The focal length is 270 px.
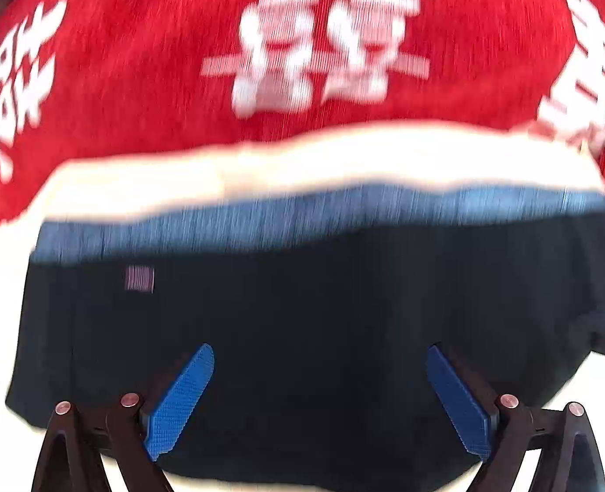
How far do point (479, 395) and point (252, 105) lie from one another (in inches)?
9.11

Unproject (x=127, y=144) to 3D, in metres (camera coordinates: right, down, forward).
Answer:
(-0.166, -0.099, 0.204)

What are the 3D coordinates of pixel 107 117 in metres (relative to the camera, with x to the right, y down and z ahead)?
(-0.176, -0.119, 0.176)

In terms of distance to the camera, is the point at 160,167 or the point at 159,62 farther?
the point at 160,167

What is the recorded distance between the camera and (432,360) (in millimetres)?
90

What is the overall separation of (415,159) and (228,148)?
0.507ft

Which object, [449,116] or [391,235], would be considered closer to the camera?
[391,235]

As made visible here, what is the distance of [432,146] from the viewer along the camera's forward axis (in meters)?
0.203

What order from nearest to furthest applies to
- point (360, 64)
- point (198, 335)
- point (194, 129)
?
point (198, 335) → point (360, 64) → point (194, 129)

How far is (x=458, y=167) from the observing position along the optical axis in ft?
0.635

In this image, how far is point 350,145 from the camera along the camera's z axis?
205 mm

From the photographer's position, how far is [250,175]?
20.5cm

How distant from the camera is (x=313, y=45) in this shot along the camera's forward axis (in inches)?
6.13

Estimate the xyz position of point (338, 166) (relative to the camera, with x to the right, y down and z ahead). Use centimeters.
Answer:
(2.7, -6.1, 19.9)

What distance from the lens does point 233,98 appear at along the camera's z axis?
191mm

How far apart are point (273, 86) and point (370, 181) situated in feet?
0.347

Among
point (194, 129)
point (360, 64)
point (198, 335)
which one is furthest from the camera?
point (194, 129)

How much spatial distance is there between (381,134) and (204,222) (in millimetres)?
157

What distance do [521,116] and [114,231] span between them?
0.424 metres

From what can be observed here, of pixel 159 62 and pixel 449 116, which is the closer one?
pixel 159 62

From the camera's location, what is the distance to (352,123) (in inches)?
8.39

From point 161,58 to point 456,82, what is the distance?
251mm

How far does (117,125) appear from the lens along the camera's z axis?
0.612 ft
